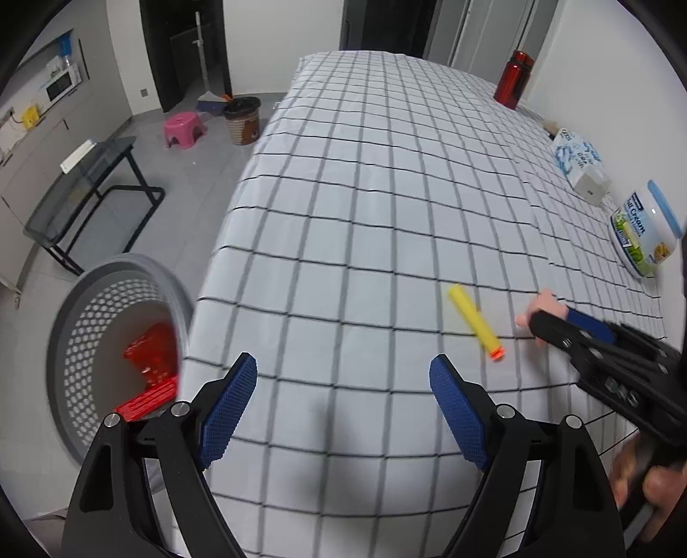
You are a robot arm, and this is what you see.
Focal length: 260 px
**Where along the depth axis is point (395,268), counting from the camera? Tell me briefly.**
The depth of point (395,268) is 21.6 cm.

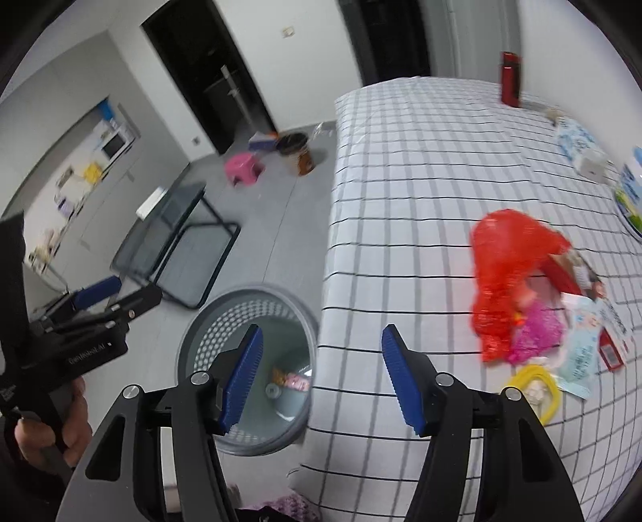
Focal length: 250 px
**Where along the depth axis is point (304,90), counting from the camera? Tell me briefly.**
The depth of point (304,90) is 177.5 cm.

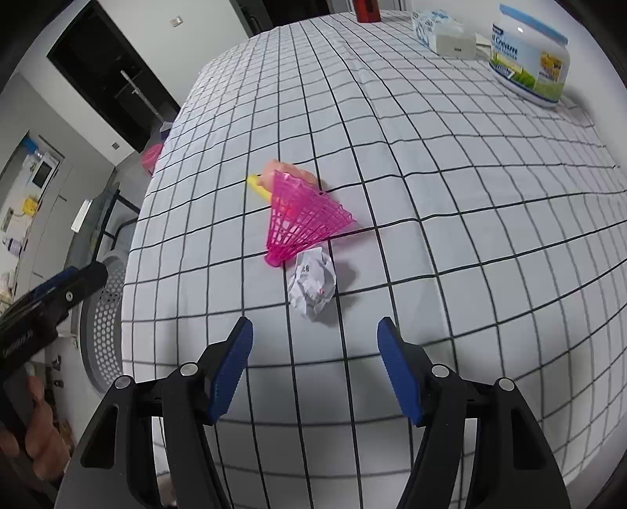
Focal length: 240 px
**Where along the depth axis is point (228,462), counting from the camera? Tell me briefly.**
The depth of point (228,462) is 14.6 cm.

